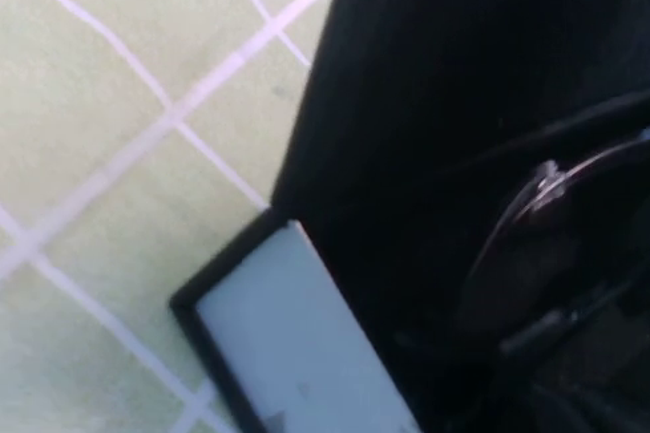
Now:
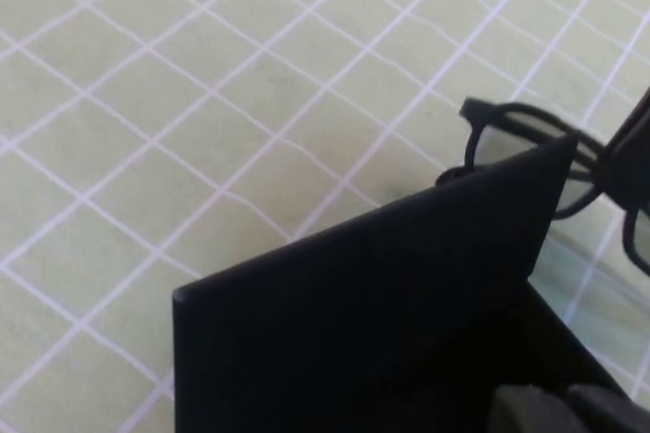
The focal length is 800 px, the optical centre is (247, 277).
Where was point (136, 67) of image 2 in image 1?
out of view
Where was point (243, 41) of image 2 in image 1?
out of view
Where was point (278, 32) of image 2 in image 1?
out of view
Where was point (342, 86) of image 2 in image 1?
out of view
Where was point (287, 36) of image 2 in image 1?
out of view
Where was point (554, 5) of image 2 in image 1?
out of view
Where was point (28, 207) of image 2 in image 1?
out of view
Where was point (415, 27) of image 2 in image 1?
out of view
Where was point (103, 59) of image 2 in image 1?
out of view
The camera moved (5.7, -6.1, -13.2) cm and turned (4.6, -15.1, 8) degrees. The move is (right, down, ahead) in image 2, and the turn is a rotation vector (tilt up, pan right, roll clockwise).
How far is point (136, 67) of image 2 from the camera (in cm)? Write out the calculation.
In image 1: out of view, so can't triangulate
Estimated depth ≈ 40.6 cm
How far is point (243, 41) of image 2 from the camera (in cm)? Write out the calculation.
In image 1: out of view, so can't triangulate
Estimated depth ≈ 43.4 cm
